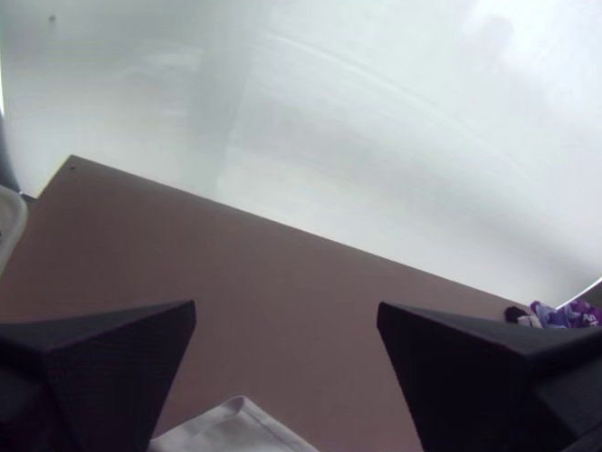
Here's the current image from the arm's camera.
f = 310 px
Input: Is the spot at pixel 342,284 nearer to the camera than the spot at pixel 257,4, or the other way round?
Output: spot at pixel 257,4
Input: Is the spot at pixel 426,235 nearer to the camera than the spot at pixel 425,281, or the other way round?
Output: spot at pixel 425,281
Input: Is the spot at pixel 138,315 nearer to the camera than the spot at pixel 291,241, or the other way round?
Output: spot at pixel 138,315
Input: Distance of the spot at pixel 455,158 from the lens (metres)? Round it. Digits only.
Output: 0.50
